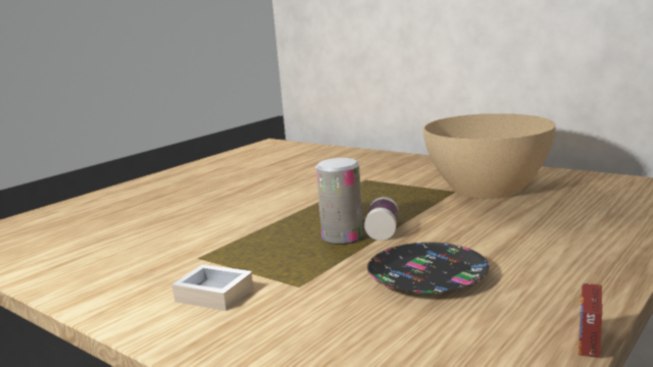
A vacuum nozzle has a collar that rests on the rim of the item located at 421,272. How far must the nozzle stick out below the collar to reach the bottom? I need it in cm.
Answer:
1.1
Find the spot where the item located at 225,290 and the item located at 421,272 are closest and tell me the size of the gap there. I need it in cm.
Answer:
15.2
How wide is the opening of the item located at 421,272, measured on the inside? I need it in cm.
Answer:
15.4
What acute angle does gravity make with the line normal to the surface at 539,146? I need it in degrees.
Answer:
79
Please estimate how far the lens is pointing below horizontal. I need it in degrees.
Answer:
16
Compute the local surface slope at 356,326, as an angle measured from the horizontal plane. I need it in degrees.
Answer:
0
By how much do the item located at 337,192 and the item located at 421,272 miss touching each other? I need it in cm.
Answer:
7.6
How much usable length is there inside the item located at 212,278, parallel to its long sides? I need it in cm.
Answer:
6.5
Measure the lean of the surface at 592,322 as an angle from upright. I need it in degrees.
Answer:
0
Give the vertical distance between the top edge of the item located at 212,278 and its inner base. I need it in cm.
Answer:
1.7
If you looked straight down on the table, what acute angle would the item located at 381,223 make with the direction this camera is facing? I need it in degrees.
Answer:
12
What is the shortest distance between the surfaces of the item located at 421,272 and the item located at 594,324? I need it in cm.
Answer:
12.8
